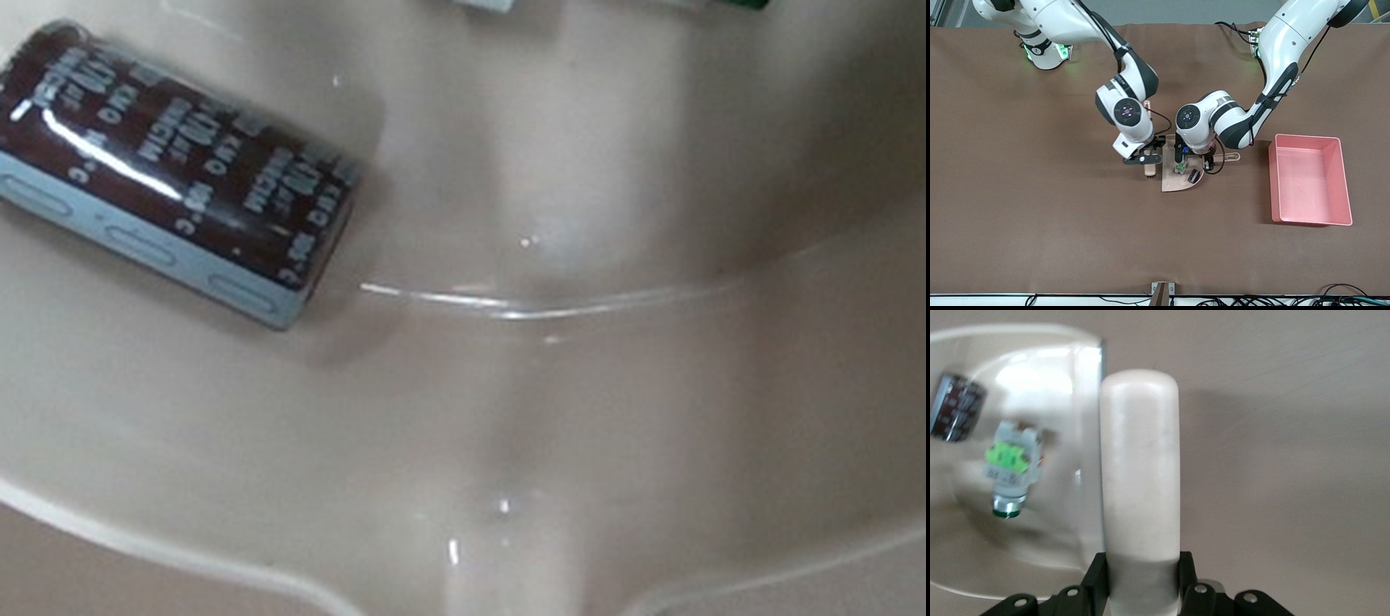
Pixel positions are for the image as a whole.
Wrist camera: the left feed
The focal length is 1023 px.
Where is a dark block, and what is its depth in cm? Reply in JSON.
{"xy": [164, 174], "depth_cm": 16.4}
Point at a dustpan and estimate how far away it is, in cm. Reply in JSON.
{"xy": [846, 335], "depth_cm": 16.6}
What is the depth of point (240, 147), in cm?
16.7
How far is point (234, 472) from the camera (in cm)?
14.8
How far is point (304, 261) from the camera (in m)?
0.168
